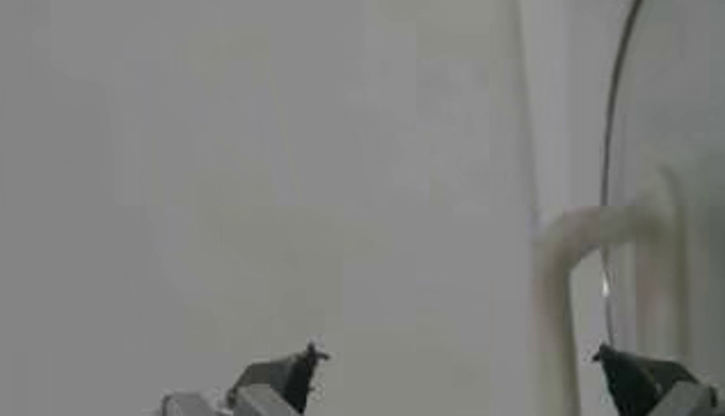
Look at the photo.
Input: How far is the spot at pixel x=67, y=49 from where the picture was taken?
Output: 573 mm.
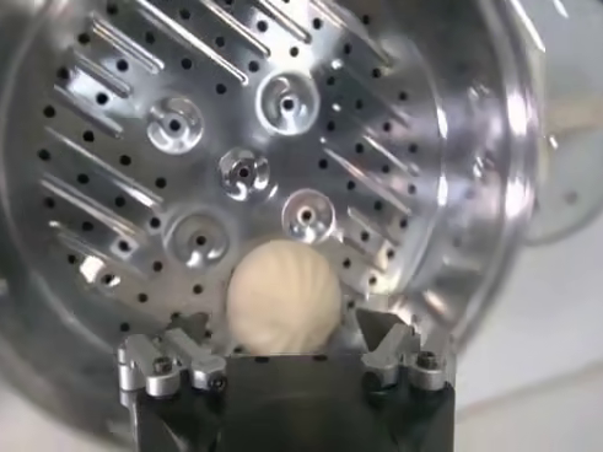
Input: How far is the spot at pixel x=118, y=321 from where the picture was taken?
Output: 245 mm.
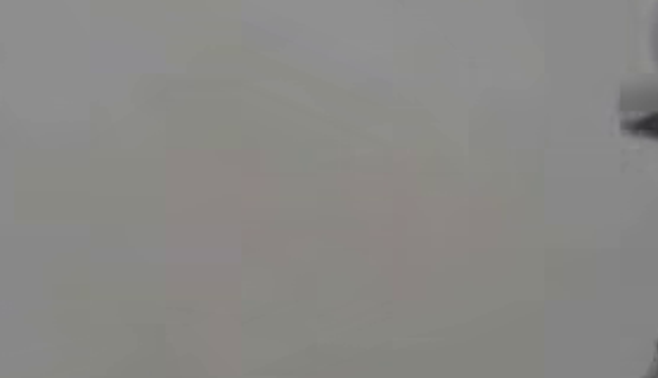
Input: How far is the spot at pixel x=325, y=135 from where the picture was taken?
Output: 747 mm.
